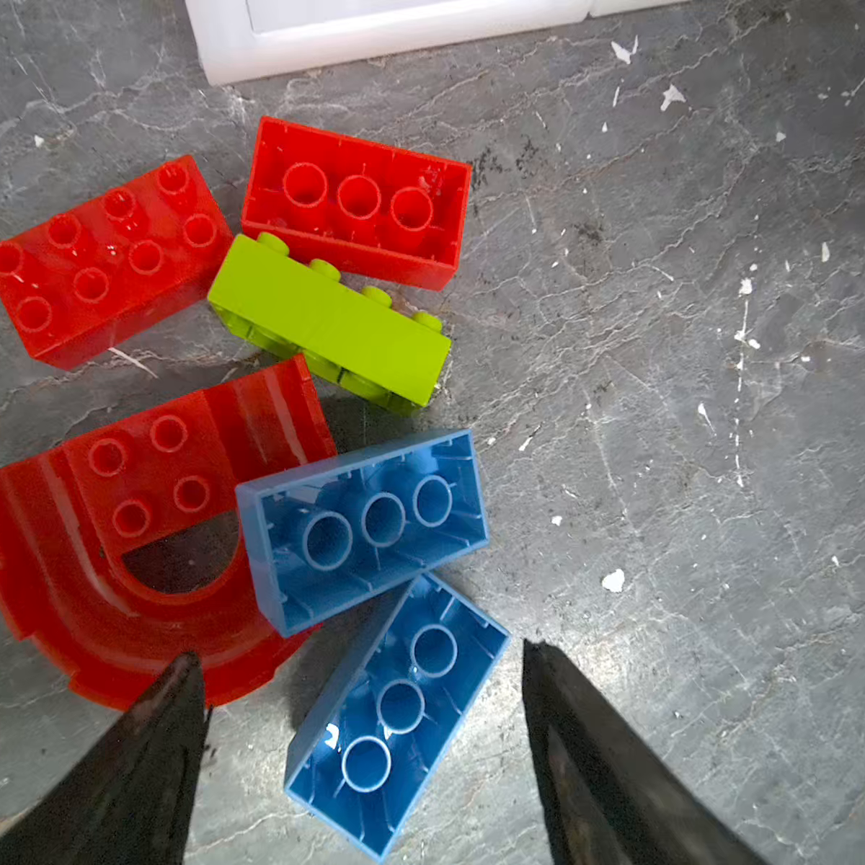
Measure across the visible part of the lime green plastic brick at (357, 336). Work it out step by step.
Physical size ≈ 6.4 cm
Opposite edges: (220, 268), (438, 377)
Size in pixels = √((438 − 220)² + (377 − 268)²) = 244 px
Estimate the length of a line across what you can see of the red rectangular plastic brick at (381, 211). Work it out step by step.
Physical size ≈ 6.4 cm
Opposite edges: (250, 180), (462, 231)
Size in pixels = √((462 − 250)² + (231 − 180)²) = 218 px
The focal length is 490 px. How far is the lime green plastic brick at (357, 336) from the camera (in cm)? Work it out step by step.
Depth = focal length × physical size / size in pixels = 490 × 6.4 / 244 = 12.9 cm
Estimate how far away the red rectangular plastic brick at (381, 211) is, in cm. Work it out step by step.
Depth = focal length × physical size / size in pixels = 490 × 6.4 / 218 = 14.4 cm
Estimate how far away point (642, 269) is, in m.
0.175
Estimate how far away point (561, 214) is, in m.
0.174
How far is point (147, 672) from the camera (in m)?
0.136
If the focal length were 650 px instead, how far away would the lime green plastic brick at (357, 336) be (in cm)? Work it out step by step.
Depth = focal length × physical size / size in pixels = 650 × 6.4 / 244 = 17.0 cm
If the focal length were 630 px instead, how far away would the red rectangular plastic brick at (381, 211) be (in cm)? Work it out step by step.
Depth = focal length × physical size / size in pixels = 630 × 6.4 / 218 = 18.5 cm
